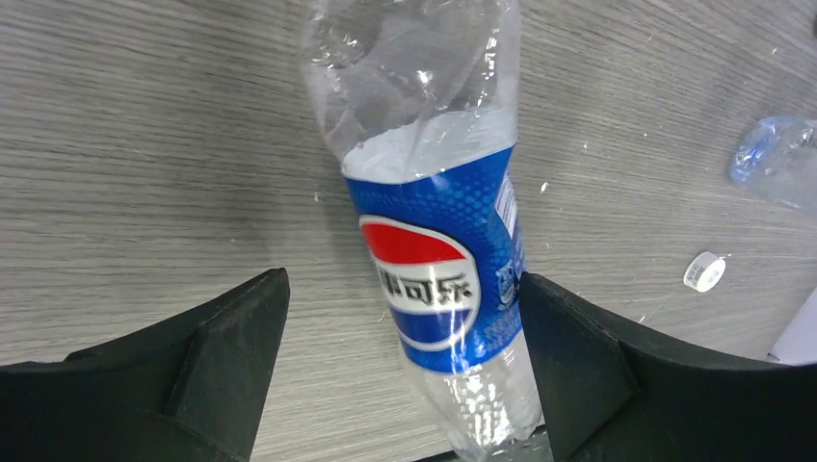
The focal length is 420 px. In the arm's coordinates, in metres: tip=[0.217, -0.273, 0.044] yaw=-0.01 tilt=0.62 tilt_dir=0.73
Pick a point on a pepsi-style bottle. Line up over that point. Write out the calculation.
Pepsi-style bottle: pixel (433, 260)
Where the gripper would land: (399, 283)
Gap right in the image ~ 0.001 m
Gap up in the image ~ 0.020 m
Image right, in the arm's axes = (cos(yaw), sin(yaw)) = (cos(-0.01), sin(-0.01)) = (1.000, -0.010)
Image up, in the arm's axes = (-sin(yaw), cos(yaw)) = (0.010, 1.000)
Move = gap right * image right + gap up * image up = 0.001 * (1.000, -0.010) + 0.020 * (0.010, 1.000) = (0.001, 0.020) m
New position = tip + move = (0.217, -0.273) + (0.001, 0.020) = (0.218, -0.253) m
Distance to move = sqrt(0.001**2 + 0.020**2) = 0.02002 m
Lined up before moving (within 0.02 m)? 0.02002 >= 0.02, so no
